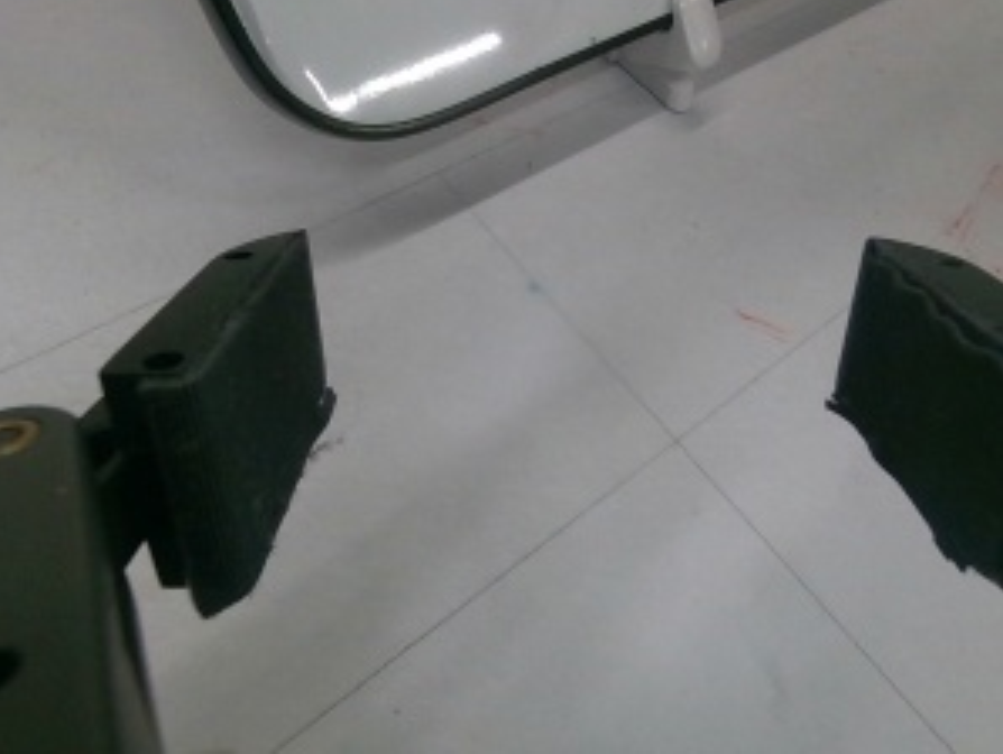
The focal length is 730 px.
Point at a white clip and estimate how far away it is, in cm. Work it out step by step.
Pixel: (664, 62)
Edge pixels: (648, 87), (715, 12)
Size in pixels = √((715 - 648)² + (87 - 12)²) = 101 px
True size ≈ 2.9 cm
Distance = focal length · true size / size in pixels = 730 · 2.9 / 101 = 21.0 cm
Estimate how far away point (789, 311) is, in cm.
18.6
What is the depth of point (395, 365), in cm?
16.2
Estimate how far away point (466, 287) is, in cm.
17.5
